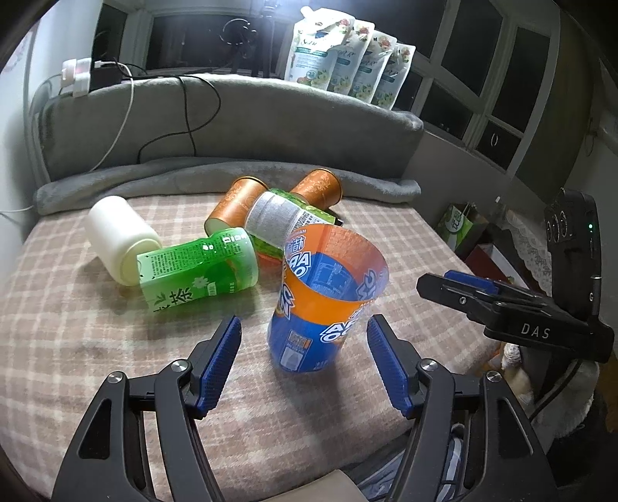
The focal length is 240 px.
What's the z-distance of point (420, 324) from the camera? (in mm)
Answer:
279 millimetres.
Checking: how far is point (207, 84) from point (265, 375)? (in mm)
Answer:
413 millimetres.
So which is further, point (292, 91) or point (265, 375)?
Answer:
Point (292, 91).
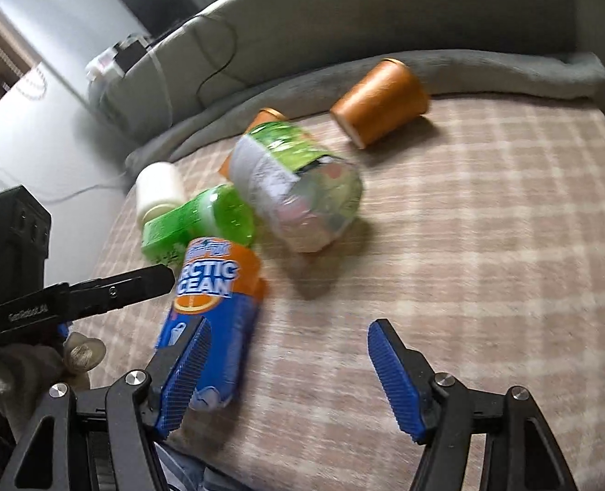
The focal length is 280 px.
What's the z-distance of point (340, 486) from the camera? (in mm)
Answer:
132 millimetres.
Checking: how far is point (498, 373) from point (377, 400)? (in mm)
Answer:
80 millimetres.
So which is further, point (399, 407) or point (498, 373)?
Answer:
Point (498, 373).
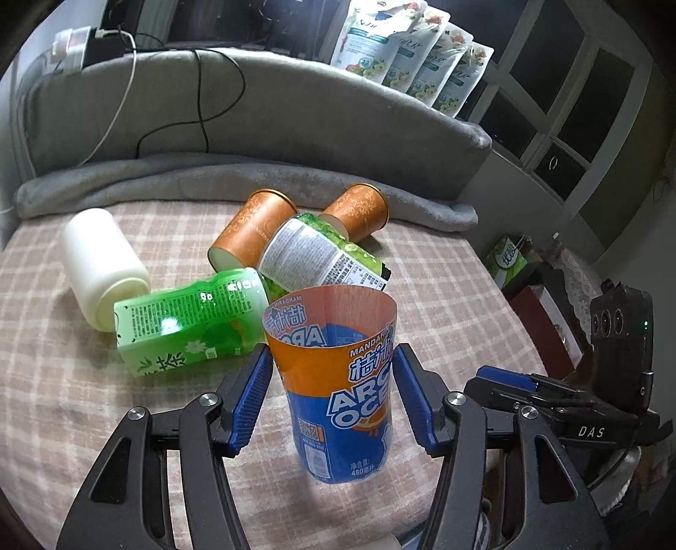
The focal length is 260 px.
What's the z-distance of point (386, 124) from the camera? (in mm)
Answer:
338 millimetres.
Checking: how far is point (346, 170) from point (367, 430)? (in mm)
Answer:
375 millimetres.
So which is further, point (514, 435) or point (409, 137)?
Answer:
Point (409, 137).
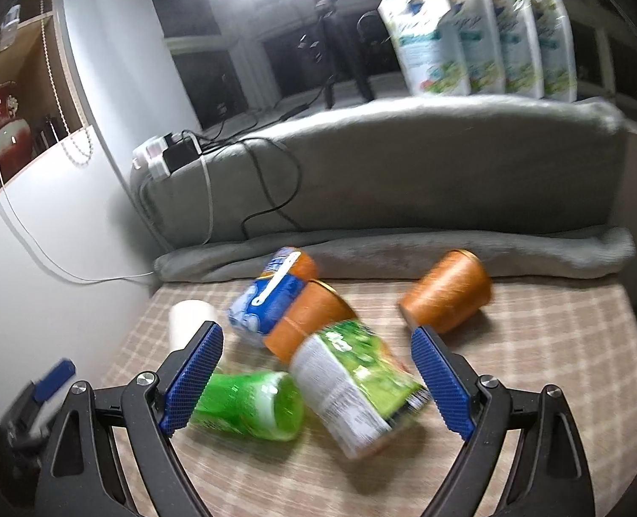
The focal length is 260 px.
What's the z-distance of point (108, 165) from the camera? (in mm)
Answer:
405 millimetres.
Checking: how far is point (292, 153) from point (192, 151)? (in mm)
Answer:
195 millimetres.
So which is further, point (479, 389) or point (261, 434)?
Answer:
Point (261, 434).
